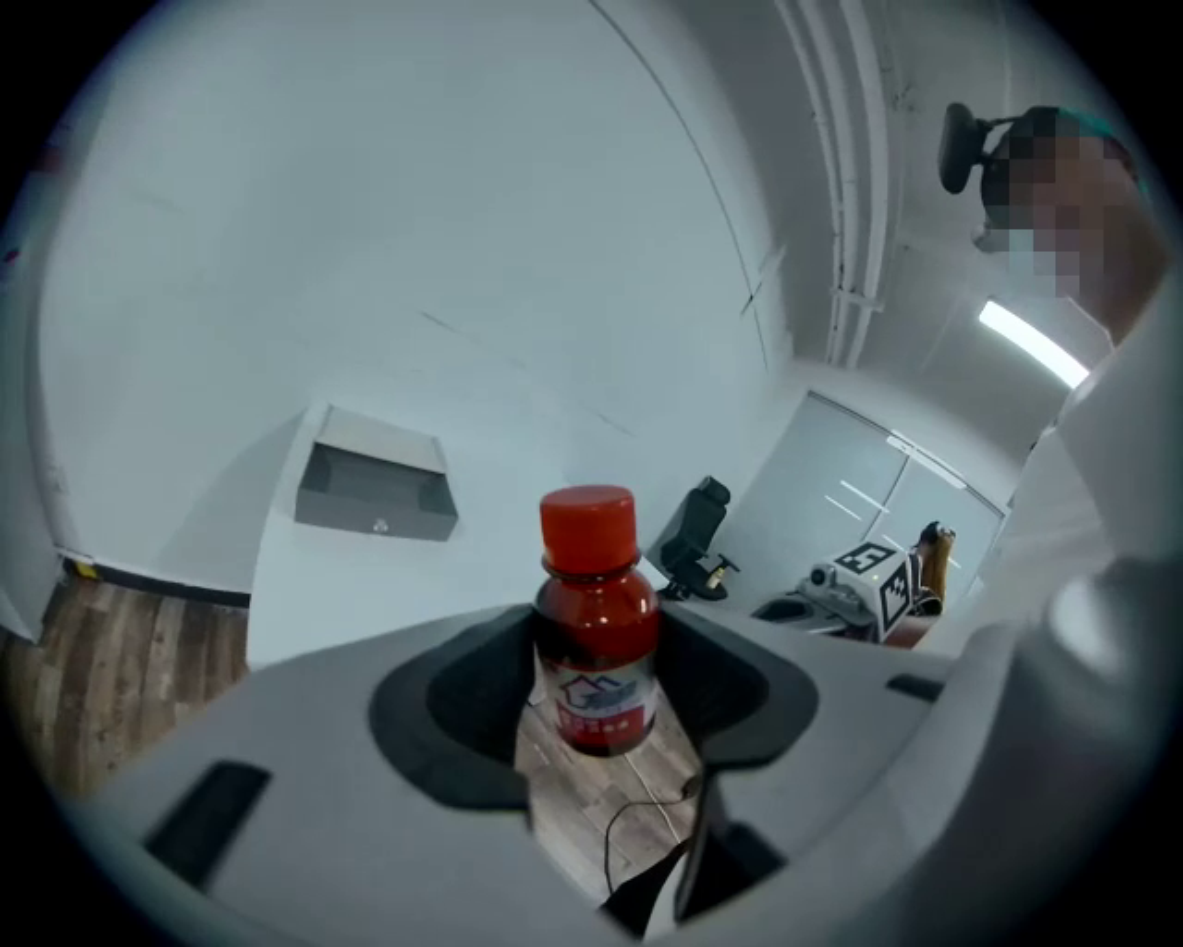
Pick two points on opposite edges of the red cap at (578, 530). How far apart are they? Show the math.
True span ≈ 3.3 cm
Endpoints: (542, 533), (634, 526)
Span in the image = √((634 − 542)² + (533 − 526)²) = 92 px
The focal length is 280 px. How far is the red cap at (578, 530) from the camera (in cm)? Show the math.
Distance from the camera = focal length × true span / span in the image = 280 × 3.3 / 92 = 10.0 cm
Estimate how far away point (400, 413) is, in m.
0.613
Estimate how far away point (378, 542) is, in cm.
32.8
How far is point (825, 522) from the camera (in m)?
1.957
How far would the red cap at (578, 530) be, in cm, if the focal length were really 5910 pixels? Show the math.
Distance from the camera = focal length × true span / span in the image = 5910 × 3.3 / 92 = 212.0 cm
